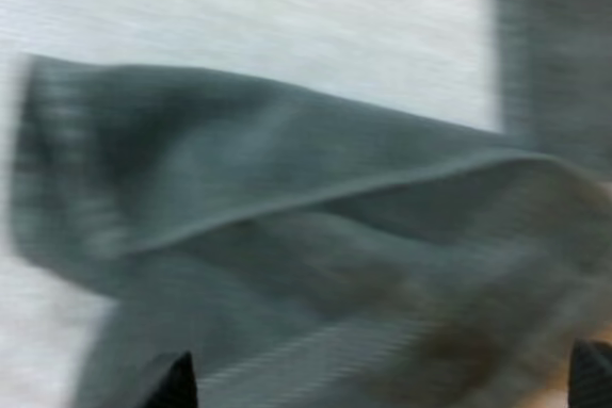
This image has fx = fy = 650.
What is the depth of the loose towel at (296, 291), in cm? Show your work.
Real span ≈ 28.5 cm
Edge pixels: (25, 258), (598, 328)
Span in the image = sqrt((598 - 25)^2 + (328 - 258)^2) = 577 px
Depth = focal length * real span / span in the image = 650 * 28.5 / 577 = 32.1 cm
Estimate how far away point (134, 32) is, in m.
0.352
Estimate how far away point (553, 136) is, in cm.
30.3
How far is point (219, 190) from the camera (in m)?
0.329
